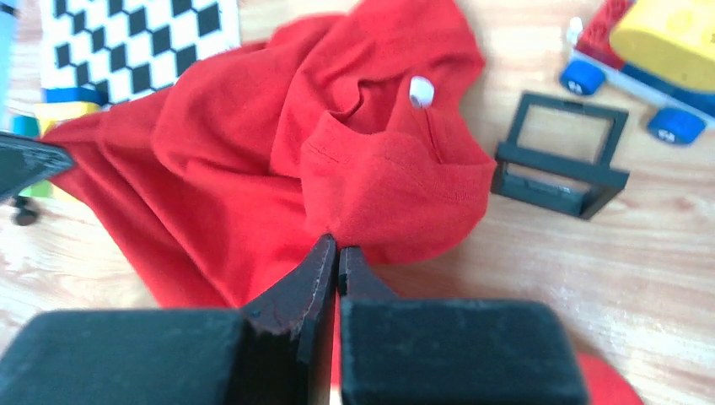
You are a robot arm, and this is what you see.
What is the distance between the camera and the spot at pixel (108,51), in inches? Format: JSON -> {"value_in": 18.3}
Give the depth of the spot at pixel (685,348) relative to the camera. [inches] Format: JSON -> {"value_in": 9.3}
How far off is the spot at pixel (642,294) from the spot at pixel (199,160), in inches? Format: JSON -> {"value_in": 12.7}
